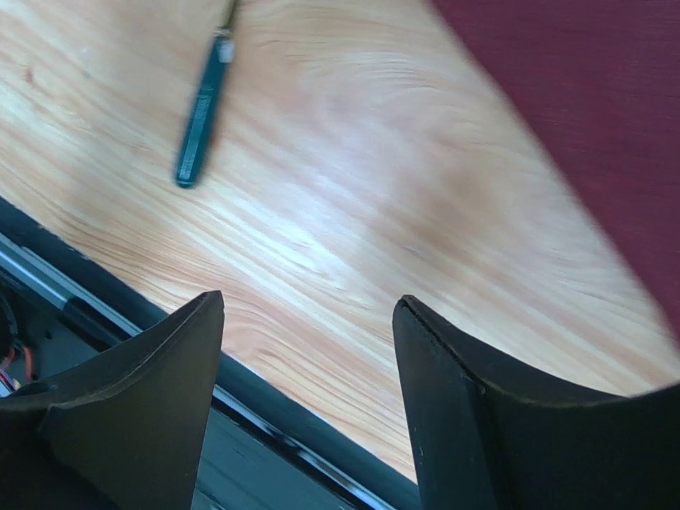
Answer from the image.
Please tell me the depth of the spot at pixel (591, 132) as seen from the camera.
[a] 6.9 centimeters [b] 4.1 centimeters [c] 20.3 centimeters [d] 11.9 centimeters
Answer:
c
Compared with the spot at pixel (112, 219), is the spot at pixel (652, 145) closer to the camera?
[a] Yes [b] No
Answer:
a
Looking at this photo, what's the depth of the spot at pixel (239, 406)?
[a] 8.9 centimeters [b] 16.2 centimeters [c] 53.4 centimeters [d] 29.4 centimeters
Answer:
d
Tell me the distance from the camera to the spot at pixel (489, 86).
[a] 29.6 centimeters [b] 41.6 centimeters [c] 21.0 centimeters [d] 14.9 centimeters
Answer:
c
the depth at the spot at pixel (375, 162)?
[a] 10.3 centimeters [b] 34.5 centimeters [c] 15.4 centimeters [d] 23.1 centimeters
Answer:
d
